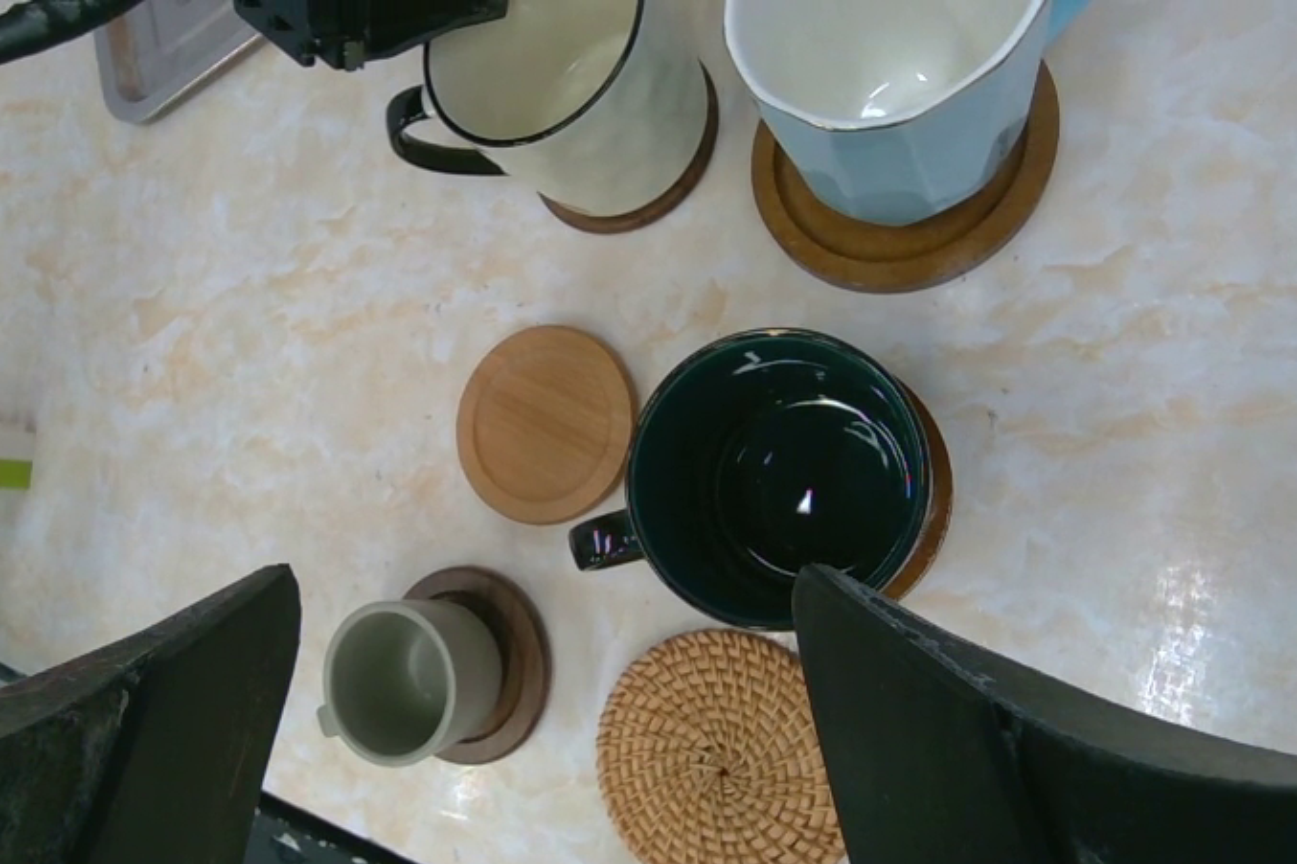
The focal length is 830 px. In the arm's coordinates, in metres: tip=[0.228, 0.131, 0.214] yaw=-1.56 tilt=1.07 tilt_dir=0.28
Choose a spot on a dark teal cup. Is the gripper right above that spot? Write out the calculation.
Dark teal cup: pixel (778, 451)
Going straight down, the gripper lands at: (735, 581)
Gap right in the picture ≈ 0.006 m
Gap up in the picture ≈ 0.051 m
Picture right, in the arm's axes = (cos(yaw), sin(yaw)) = (cos(-1.56), sin(-1.56)) = (0.011, -1.000)
Picture up, in the arm's axes = (-sin(yaw), cos(yaw)) = (1.000, 0.011)
Move = gap right · picture right + gap up · picture up = 0.006 · (0.011, -1.000) + 0.051 · (1.000, 0.011) = (0.051, -0.005) m
New position = tip + move = (0.228, 0.131) + (0.051, -0.005) = (0.279, 0.126) m
Length of the move = √(0.051² + (-0.005)²) = 0.051 m
Lined up (within 0.02 m)? 0.051 ≥ 0.02, so no
